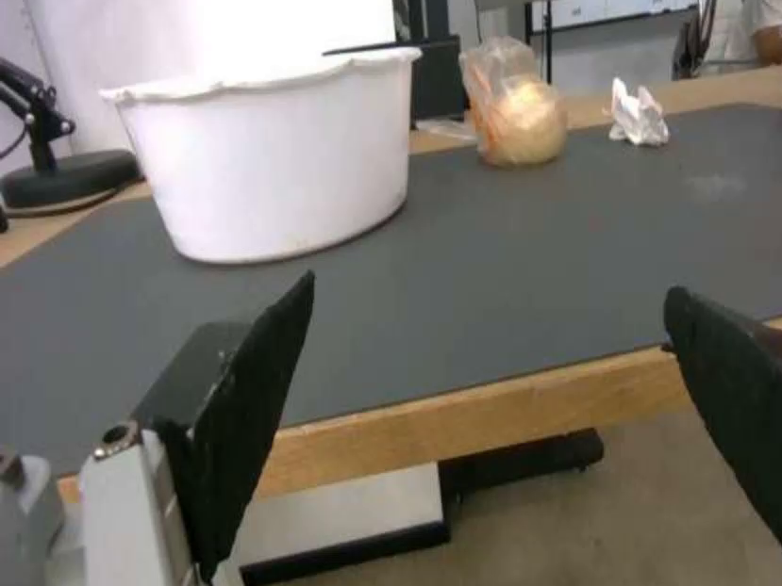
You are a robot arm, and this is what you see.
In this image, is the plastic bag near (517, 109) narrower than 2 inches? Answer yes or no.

no

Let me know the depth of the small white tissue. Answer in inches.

18.0 inches

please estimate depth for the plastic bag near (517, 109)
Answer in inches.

16.8 inches

